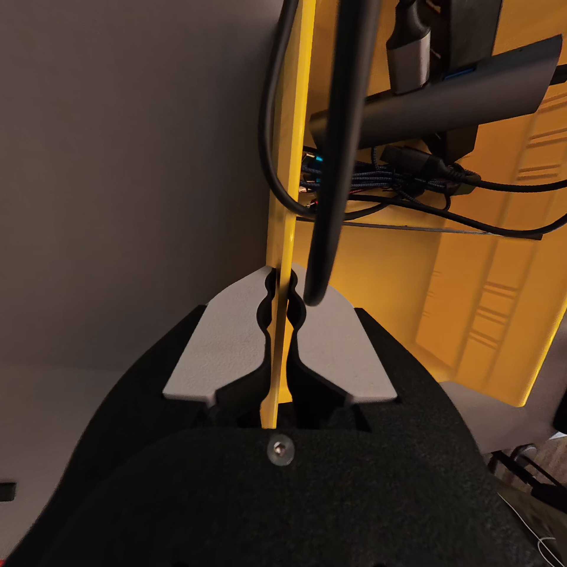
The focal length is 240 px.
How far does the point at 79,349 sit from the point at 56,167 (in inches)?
5.35

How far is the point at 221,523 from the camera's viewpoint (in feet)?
0.132

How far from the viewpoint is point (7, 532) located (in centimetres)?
22.1

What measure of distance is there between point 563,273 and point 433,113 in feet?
0.499

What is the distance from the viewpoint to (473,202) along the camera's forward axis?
0.713ft

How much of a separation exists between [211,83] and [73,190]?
12.0cm

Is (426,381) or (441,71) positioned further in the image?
(441,71)

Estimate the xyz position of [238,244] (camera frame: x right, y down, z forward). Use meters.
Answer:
(-0.038, -0.033, 0.201)

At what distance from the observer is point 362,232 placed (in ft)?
0.724

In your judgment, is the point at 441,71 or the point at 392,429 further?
the point at 441,71

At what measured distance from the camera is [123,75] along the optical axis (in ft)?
0.500

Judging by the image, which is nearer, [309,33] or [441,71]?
[309,33]

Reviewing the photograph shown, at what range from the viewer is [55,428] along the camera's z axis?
205mm

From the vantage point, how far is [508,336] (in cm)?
19.7

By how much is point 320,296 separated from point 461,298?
0.717ft

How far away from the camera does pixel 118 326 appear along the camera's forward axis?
0.195m

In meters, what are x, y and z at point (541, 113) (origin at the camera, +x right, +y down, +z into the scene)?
(0.189, -0.125, 0.175)

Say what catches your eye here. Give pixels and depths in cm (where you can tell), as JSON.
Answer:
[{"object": "grey hub", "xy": [445, 113], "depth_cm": 12.2}, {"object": "yellow bin", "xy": [429, 306], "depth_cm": 25.9}, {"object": "thick black cable", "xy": [334, 153]}]
